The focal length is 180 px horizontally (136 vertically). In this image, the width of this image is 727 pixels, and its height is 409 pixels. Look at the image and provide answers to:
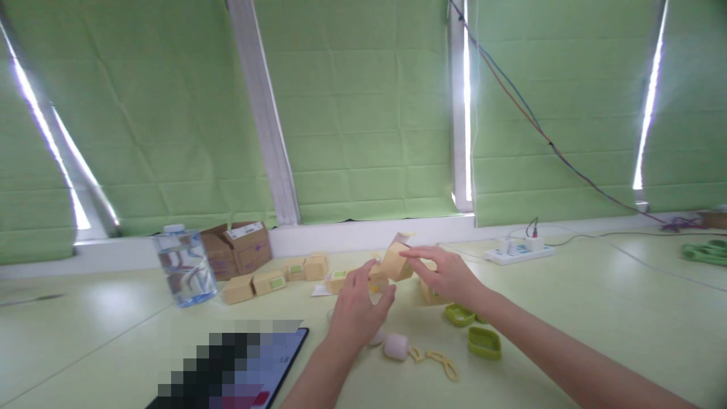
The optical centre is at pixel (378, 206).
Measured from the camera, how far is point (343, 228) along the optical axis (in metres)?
0.77

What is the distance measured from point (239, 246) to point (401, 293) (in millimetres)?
521

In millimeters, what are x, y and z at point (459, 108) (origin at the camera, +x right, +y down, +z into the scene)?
(335, -539, 765)

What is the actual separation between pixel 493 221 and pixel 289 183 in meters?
0.87

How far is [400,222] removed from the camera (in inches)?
30.51

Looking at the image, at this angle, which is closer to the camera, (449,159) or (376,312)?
(376,312)

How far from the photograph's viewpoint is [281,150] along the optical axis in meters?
0.75

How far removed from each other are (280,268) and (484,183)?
0.81 m

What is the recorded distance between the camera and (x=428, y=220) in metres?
0.77

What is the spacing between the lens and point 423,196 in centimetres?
86.5

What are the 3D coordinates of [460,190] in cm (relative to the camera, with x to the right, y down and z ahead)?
(36.1, -9.8, 82.2)

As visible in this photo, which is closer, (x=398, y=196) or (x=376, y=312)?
(x=376, y=312)

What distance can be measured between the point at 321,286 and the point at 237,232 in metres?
0.37

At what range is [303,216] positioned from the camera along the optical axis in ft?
2.84

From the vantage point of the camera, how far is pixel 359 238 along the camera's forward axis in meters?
0.79

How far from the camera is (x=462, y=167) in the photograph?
80.0 centimetres

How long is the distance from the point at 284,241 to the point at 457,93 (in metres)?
1.08

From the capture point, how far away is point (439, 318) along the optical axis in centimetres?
35.5

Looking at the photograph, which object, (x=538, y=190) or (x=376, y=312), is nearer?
(x=376, y=312)

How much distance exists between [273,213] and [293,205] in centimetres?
14.2

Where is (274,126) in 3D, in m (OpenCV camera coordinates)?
(-0.411, -0.421, 0.730)
